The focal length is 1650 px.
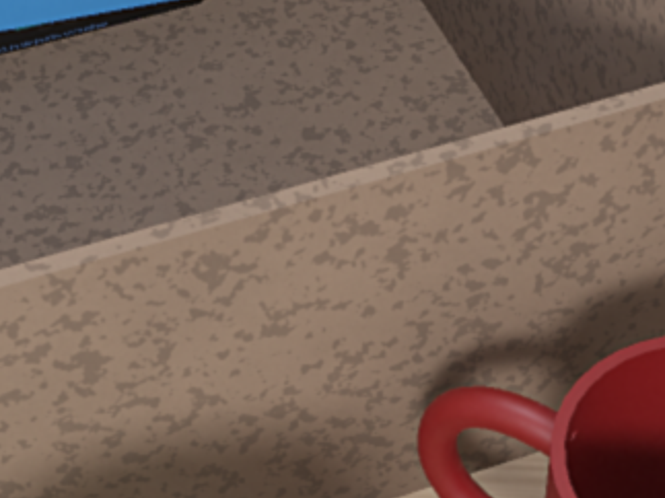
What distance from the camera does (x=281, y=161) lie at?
1.755 ft

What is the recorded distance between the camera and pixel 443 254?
0.383 m

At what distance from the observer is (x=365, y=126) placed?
545mm

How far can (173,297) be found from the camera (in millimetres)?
361

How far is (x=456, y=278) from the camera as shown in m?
0.390

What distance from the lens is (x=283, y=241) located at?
0.361m

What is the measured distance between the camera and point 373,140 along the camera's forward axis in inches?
21.26

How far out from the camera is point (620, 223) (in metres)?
0.398
